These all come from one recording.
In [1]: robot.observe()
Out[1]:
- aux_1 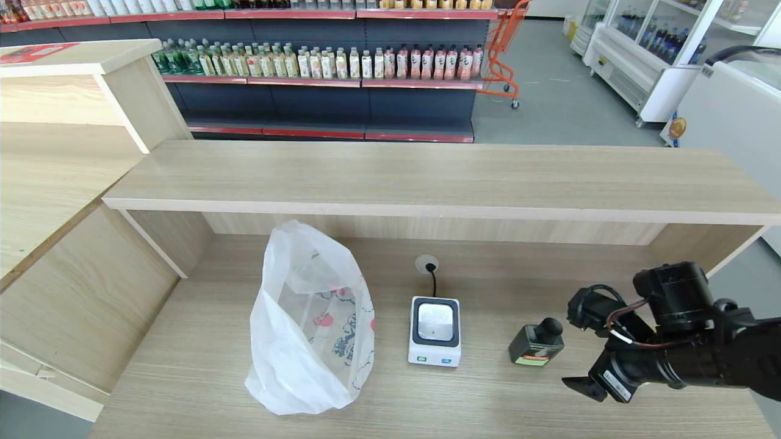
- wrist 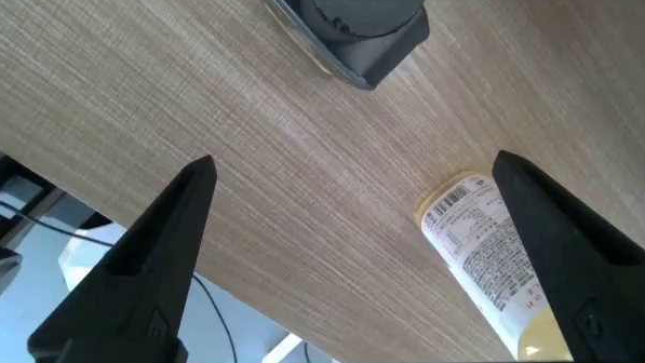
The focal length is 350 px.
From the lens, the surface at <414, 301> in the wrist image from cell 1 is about 0.277 m away.
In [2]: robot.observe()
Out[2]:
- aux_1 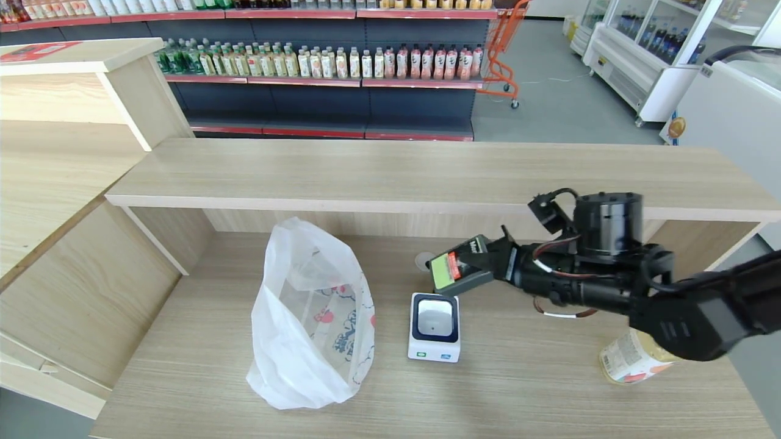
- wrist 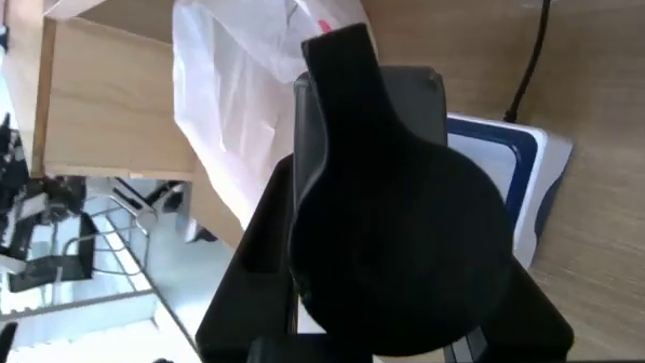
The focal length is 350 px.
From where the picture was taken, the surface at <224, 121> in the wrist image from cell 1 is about 0.209 m away.
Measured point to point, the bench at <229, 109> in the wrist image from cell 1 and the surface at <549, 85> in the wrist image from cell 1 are 0.205 m apart.
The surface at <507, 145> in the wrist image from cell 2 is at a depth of 0.247 m.
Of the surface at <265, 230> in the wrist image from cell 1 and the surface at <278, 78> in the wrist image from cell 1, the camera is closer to the surface at <278, 78> in the wrist image from cell 1.
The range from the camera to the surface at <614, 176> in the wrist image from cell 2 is 0.239 m.
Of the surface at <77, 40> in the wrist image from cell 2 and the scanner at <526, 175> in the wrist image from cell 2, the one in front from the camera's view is the scanner at <526, 175> in the wrist image from cell 2.
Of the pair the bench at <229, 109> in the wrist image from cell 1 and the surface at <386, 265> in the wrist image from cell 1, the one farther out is the surface at <386, 265> in the wrist image from cell 1.
